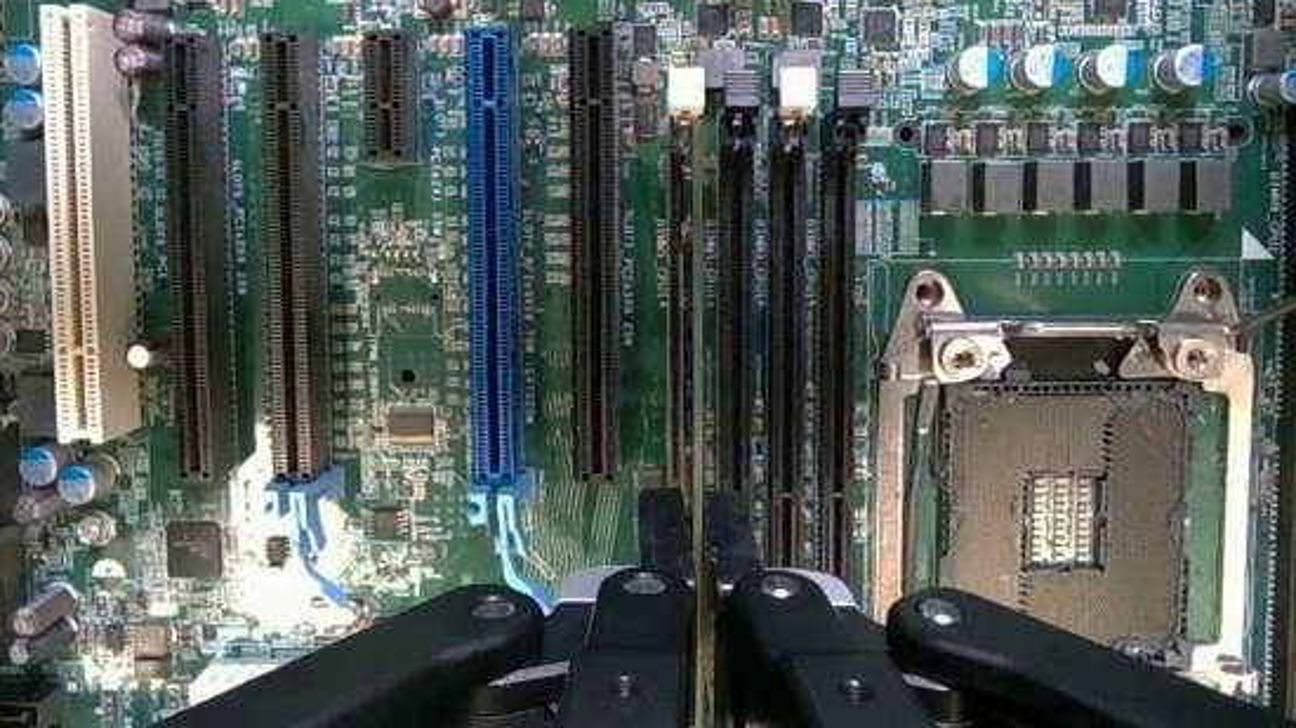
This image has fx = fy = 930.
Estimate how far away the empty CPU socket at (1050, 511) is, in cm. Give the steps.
Actual size ≈ 4.8 cm
Edges: (947, 509), (1178, 515)
Apparent size = √((1178 − 947)² + (515 − 509)²) = 231 px
Distance = focal length × actual size ÷ apparent size = 930 × 4.8 ÷ 231 = 19.3 cm
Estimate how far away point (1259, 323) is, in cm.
18.0
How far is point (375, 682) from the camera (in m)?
0.087
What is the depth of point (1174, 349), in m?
0.186
